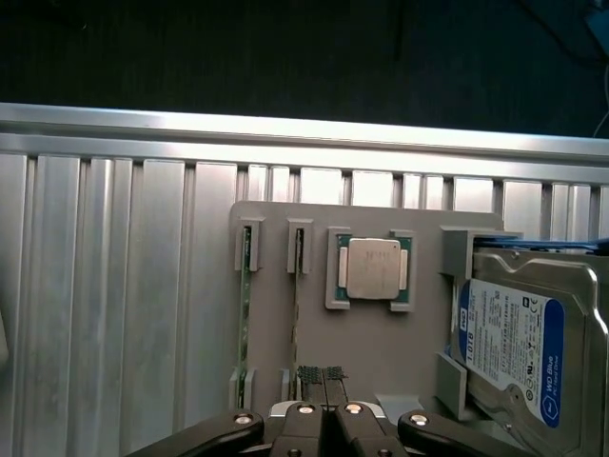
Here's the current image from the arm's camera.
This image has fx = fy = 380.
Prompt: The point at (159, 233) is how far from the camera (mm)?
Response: 279 millimetres

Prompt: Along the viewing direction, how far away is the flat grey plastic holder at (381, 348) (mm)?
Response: 281 millimetres

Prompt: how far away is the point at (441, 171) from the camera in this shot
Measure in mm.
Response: 290 millimetres

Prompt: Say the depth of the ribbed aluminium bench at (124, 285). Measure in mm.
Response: 277 millimetres

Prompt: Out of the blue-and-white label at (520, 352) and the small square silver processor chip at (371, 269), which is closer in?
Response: The blue-and-white label

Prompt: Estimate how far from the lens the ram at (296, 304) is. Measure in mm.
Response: 270 millimetres

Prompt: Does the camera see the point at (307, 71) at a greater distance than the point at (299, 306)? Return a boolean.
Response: True

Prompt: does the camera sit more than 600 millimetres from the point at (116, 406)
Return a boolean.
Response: False

